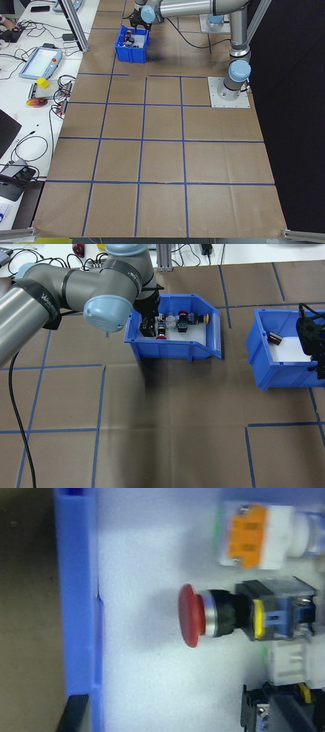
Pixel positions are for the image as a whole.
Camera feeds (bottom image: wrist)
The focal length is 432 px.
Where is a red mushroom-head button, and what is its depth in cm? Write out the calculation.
Pixel: (190, 615)
Edges: (191, 585), (191, 646)
Apparent size = 646 - 585 = 61 px
Physical size ≈ 3.7 cm
Distance from the camera = focal length · physical size / apparent size = 432 · 3.7 / 61 = 26.2 cm
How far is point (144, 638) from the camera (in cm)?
30.0
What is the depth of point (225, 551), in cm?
24.9
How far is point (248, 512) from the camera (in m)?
0.237
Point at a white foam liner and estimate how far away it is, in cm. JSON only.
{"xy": [153, 633], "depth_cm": 30.0}
